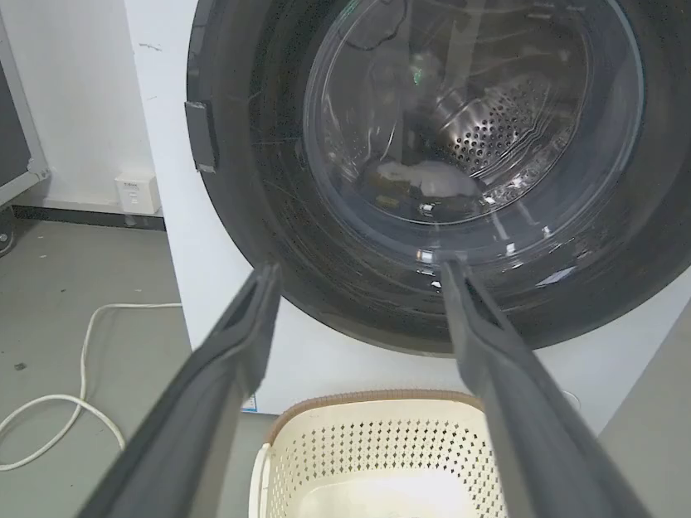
For this image, determine the depth of the wall socket at <137, 192>. Answer in a sentence.
Its depth is about 1.061 meters.

Could you estimate how far the spot at pixel <73, 205> is from the camera? Tell me briefly.
Roughly 1.125 meters.

How far into the scene is the spot at pixel <620, 90>, counting from the camera? Tell me briefly.
Approximately 0.343 meters.

Can you tell how far the spot at pixel <301, 437> is from the camera? Answer in a sentence.
It's 0.521 meters away.

How far would I have to move to get from the wall socket at <137, 192> to the spot at pixel <620, 90> in a straight line? Answer in a sentence.
I'd say 1.063 meters.

So how far away from us is the spot at pixel <162, 81> in this picture? Tell me briefly.
0.370 meters or so.

